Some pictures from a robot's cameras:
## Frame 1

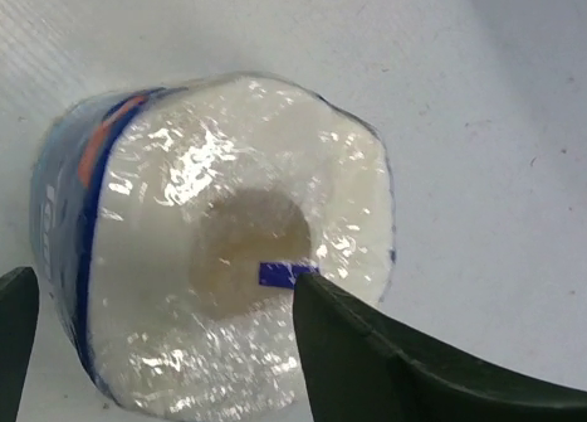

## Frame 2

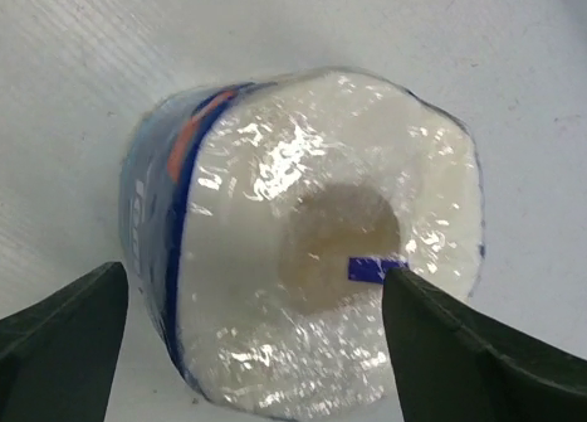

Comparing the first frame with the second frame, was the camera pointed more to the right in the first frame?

Yes.

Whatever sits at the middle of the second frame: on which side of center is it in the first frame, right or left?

Left.

